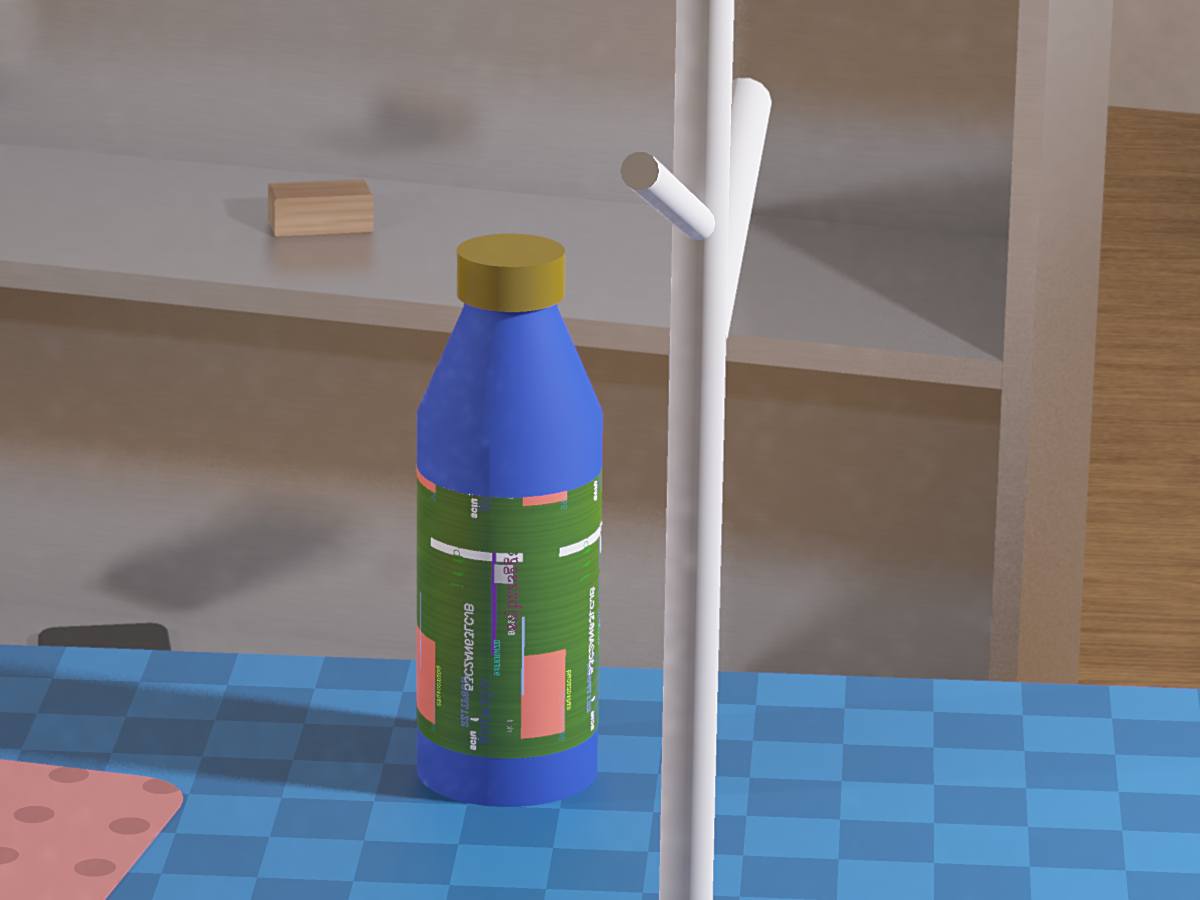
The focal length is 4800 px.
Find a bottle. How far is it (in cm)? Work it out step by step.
Location: (508, 540)
Opposite edges: (510, 234), (510, 806)
Apparent size = 806 - 234 = 572 px
Physical size ≈ 16.2 cm
Distance = focal length · physical size / apparent size = 4800 · 16.2 / 572 = 135.9 cm
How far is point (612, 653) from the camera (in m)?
2.544
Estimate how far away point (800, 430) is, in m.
2.473
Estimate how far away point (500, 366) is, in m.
1.319
